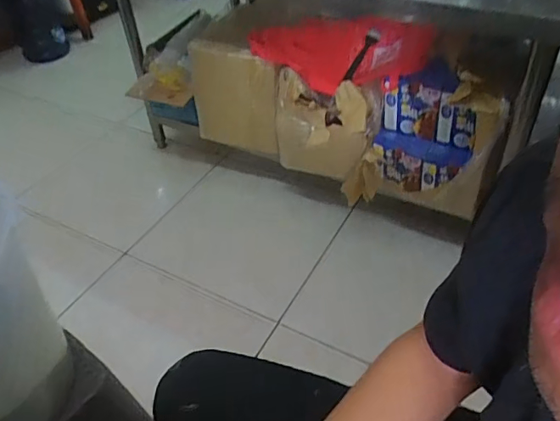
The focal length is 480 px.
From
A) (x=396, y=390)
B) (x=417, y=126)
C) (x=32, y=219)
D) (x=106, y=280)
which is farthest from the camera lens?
(x=32, y=219)

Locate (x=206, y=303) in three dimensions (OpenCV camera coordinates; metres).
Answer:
(-0.227, 0.288, 1.490)

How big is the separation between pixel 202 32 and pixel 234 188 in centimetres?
54.1

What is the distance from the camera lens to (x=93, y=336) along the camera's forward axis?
1.26 meters

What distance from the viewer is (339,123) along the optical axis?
135.0 cm

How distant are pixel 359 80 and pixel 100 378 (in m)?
0.96

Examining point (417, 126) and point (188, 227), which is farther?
point (188, 227)

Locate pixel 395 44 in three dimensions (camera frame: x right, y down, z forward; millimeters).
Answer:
(312, -447, 1296)

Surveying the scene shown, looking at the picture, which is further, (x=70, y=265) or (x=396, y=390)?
(x=70, y=265)

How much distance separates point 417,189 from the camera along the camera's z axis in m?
1.36

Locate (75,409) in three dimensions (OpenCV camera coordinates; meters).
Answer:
(-0.306, 0.297, 0.718)

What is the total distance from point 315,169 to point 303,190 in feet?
0.36

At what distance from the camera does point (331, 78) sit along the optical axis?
1.45m

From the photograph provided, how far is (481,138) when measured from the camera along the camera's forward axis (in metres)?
1.18

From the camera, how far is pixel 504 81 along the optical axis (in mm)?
1101

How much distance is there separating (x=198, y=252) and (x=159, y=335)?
0.37 m

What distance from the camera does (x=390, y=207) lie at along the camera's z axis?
1.61m

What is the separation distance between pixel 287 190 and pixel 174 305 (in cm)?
55.9

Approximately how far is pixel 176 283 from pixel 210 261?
0.14 metres

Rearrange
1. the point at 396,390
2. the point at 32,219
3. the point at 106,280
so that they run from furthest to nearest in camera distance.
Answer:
the point at 32,219, the point at 106,280, the point at 396,390

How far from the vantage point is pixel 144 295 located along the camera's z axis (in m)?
1.47

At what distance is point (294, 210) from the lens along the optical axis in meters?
1.67

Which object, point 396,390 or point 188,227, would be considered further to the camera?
point 188,227
